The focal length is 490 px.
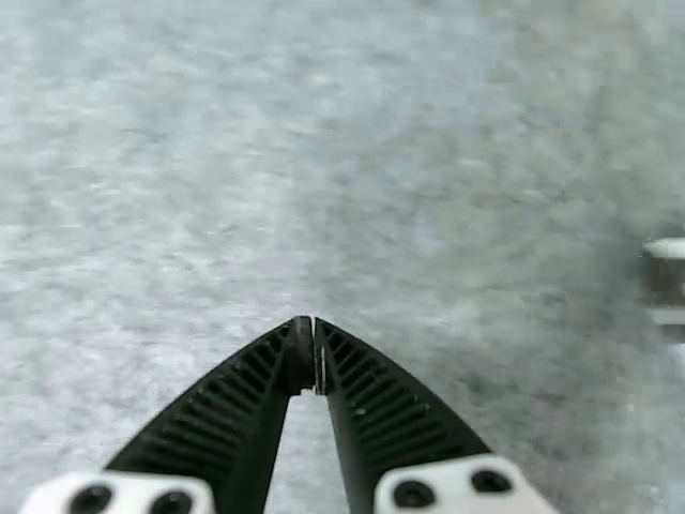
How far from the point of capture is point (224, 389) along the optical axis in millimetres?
99

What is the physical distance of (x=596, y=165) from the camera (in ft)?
0.401

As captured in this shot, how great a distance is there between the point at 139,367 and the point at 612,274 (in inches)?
5.14

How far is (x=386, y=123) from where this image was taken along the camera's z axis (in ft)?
0.390

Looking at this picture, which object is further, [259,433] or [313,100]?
[313,100]

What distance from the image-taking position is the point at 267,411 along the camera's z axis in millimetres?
98

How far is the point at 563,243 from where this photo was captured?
0.127 m

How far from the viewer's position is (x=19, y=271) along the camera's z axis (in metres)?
0.129

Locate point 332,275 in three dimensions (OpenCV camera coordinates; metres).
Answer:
(0.001, 0.006, 0.129)

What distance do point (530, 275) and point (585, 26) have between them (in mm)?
61

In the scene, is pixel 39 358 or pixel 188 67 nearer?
pixel 188 67

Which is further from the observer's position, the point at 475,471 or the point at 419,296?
the point at 419,296

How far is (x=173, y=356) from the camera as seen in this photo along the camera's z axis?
0.135 m

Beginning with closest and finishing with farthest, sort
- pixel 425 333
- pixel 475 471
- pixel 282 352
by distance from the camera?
pixel 475 471 → pixel 282 352 → pixel 425 333

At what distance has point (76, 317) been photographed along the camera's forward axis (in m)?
0.132

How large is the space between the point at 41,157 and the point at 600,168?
5.48 inches

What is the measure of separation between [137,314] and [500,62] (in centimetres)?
11.2

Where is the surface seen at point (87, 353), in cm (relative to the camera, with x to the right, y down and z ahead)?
(-6.7, 2.8, 13.5)

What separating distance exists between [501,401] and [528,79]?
8.6 centimetres

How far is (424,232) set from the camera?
0.413 ft

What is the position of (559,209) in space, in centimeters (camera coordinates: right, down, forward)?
(5.9, -1.1, 12.5)

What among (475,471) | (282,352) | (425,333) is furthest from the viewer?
(425,333)

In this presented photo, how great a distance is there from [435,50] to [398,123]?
0.018 m
